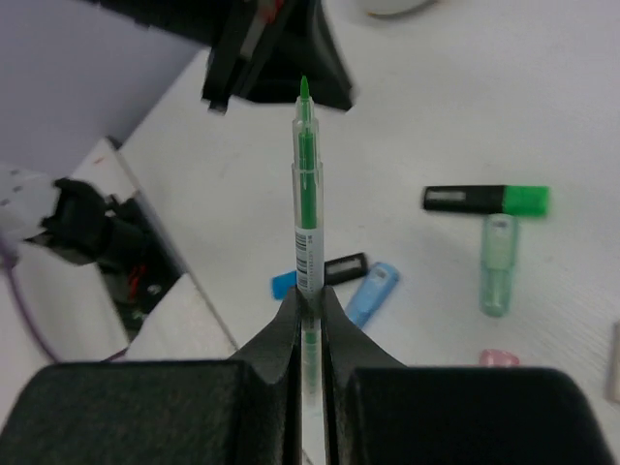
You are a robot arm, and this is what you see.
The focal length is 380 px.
how far is it the surface at <42, 403> to the surface at <504, 65>
44.8 centimetres
How far off is the surface at <416, 17> from whoever took this picture?
45.5 centimetres
Let me know the depth of the surface at <42, 403>.
3.2 centimetres
distance from camera to the surface at <198, 36>?
18.7 centimetres
